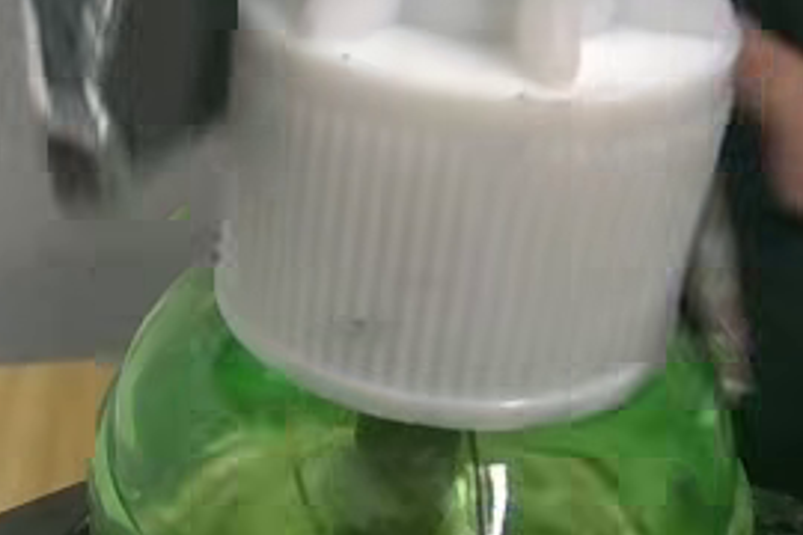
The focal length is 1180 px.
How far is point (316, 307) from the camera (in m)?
0.06
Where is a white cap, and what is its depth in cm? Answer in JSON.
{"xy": [486, 46], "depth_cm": 5.5}
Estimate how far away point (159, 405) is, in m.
0.07
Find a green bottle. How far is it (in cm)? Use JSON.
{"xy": [420, 491], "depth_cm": 6.4}
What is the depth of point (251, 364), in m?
0.07
